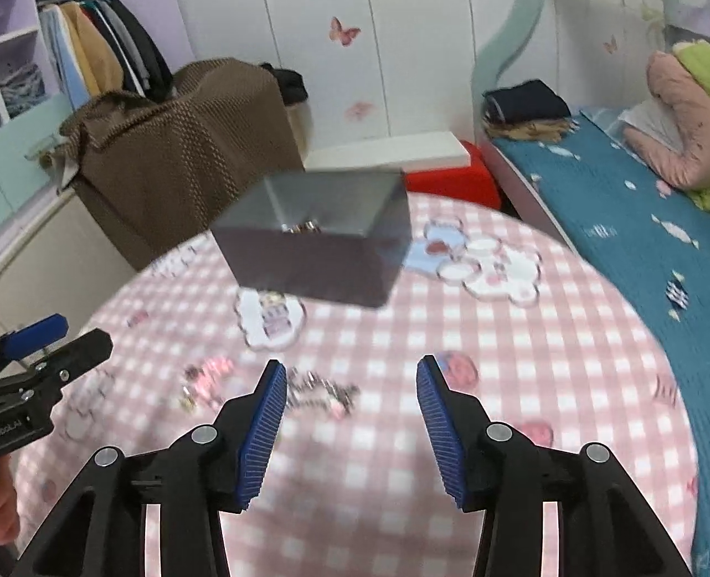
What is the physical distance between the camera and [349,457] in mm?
179

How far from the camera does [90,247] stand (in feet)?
2.515

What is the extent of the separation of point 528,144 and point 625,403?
3.864 ft

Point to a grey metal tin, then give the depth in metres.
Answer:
[318,246], 0.232 metres

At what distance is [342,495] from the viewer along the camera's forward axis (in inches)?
6.39

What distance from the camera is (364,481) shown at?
6.56 inches

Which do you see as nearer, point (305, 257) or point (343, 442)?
point (343, 442)

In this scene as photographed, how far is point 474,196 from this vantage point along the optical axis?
1211 mm

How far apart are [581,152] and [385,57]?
848 mm

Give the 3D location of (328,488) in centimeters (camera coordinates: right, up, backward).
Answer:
(-1.4, -11.1, -16.7)

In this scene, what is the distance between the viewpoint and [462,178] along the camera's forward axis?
1.163 metres

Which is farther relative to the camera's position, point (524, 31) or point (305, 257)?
point (524, 31)

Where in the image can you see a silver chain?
[327, 390]

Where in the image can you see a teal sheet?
(659,251)

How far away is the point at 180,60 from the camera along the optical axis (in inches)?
41.71

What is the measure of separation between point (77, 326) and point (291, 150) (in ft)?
2.800

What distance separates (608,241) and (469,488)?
84.2 cm

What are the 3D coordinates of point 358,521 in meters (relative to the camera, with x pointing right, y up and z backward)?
(0.003, -0.122, -0.150)

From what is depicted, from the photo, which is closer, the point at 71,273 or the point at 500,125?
the point at 71,273

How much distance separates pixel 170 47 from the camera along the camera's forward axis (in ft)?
3.306
